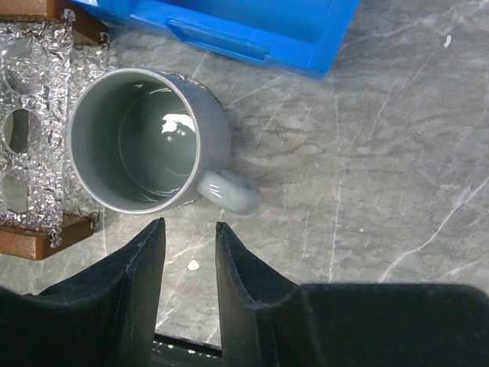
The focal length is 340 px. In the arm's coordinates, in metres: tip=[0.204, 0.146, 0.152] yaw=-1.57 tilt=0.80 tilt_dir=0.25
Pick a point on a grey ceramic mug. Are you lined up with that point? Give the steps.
Grey ceramic mug: pixel (150, 137)
Going straight down, the gripper lands at: (217, 204)
Error right in the image ~ -0.074 m
Error up in the image ~ 0.044 m
Image right, in the arm's axes = (cos(yaw), sin(yaw)) = (cos(-1.57), sin(-1.57)) = (0.001, -1.000)
Image up, in the arm's axes = (-sin(yaw), cos(yaw)) = (1.000, 0.001)
Move = error right * image right + error up * image up = -0.074 * (0.001, -1.000) + 0.044 * (1.000, 0.001) = (0.044, 0.074) m
Target = tip + move = (0.204, 0.146) + (0.044, 0.074) = (0.248, 0.220) m
Distance to move = sqrt(0.044**2 + 0.074**2) = 0.086 m
Lined up (within 0.02 m)? 0.086 >= 0.02, so no
